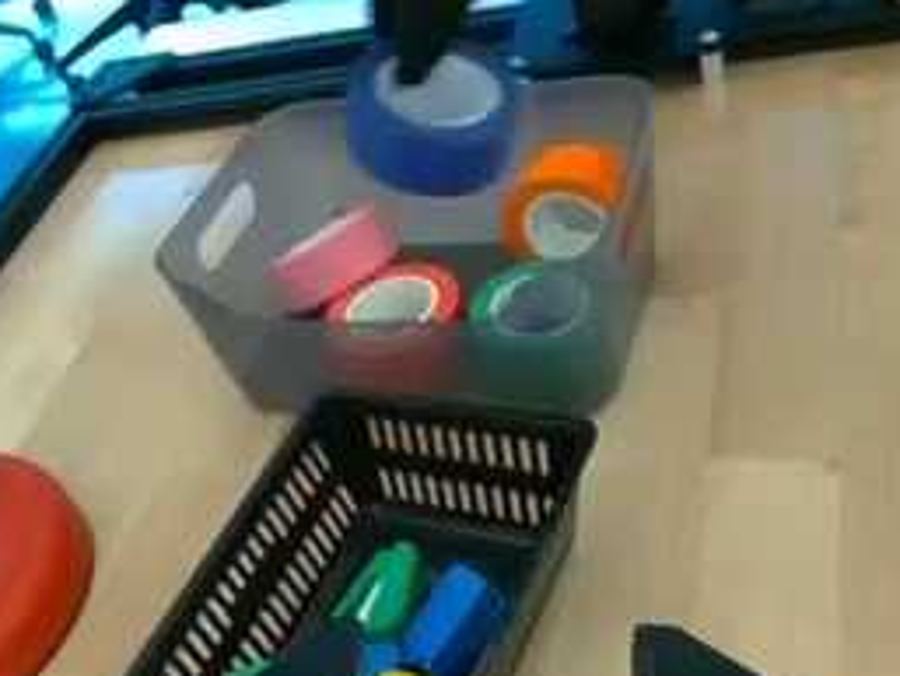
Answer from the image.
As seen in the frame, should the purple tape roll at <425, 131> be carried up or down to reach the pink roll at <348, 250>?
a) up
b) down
b
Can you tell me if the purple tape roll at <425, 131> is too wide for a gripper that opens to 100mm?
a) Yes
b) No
b
